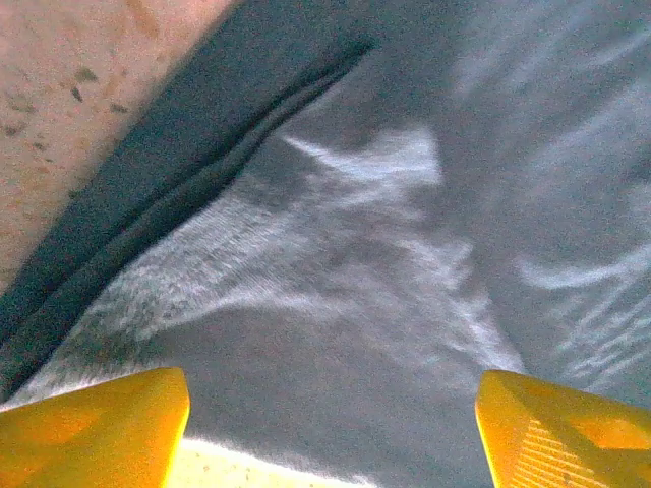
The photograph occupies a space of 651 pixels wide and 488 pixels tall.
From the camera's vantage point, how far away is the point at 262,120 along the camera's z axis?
0.087m

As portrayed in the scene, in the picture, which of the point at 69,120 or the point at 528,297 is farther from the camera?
the point at 528,297

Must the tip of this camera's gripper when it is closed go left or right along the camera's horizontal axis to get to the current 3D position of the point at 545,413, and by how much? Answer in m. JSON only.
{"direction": "right", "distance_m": 0.037}

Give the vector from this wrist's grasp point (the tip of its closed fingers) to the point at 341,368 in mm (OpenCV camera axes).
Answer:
(4, 11, 50)

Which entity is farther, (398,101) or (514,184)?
(514,184)

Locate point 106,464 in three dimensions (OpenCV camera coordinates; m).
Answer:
(-0.035, 0.035, 0.063)

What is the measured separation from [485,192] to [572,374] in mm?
183

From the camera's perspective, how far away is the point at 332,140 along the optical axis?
97 mm

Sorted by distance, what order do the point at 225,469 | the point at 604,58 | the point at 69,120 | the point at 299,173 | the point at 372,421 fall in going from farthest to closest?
the point at 372,421
the point at 225,469
the point at 604,58
the point at 299,173
the point at 69,120

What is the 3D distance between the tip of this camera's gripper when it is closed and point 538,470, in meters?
0.044

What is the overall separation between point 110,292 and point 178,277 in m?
0.015

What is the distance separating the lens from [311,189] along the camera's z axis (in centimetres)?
10.2

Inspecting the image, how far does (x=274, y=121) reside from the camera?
0.089 metres

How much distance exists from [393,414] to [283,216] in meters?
0.119

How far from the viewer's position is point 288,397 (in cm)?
13.9

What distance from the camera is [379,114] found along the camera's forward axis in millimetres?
99

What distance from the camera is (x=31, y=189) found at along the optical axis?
0.248 feet

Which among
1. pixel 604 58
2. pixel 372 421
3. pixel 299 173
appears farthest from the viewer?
pixel 372 421

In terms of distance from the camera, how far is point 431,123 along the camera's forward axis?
10.7 centimetres

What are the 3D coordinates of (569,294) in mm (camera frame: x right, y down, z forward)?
(118, 25, 190)

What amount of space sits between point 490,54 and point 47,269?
0.392ft

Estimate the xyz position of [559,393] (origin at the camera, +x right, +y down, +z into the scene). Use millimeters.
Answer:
(45, 29, 76)

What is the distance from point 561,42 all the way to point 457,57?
0.123 ft

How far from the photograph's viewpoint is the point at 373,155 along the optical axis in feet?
0.341

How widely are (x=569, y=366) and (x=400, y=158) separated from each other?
205 millimetres

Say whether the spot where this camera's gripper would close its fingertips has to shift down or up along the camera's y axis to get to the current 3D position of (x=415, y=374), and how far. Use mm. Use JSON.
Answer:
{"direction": "down", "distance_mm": 21}

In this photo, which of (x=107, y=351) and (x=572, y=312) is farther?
(x=572, y=312)
